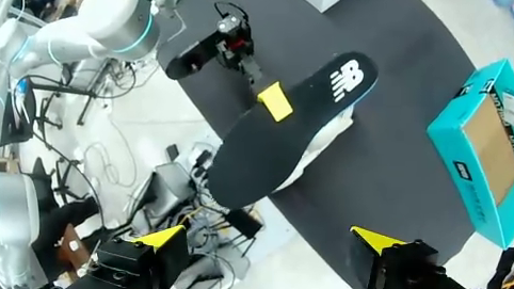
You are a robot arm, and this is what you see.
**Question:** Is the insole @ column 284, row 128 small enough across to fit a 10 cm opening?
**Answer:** Yep.

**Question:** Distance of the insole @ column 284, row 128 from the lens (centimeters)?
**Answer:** Looks like 25.1 cm.

